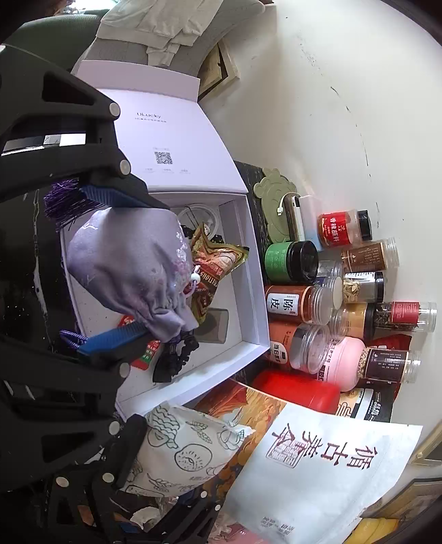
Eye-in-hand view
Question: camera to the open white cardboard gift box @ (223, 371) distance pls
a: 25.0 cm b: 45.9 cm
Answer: a

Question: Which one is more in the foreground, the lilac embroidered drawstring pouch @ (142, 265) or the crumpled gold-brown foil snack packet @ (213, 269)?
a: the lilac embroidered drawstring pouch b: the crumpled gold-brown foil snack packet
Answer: a

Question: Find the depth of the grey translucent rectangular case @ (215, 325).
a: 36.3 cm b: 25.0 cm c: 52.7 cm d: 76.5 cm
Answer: b

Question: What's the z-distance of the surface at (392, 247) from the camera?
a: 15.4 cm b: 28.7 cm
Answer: b

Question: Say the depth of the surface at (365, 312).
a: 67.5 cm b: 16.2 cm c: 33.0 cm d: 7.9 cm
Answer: c

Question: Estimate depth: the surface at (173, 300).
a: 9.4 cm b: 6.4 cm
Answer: a

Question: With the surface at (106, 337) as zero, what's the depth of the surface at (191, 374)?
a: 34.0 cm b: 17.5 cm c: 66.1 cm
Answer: b

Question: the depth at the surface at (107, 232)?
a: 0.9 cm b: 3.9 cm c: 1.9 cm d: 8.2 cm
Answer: d

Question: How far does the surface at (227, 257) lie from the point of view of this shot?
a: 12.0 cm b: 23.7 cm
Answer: b

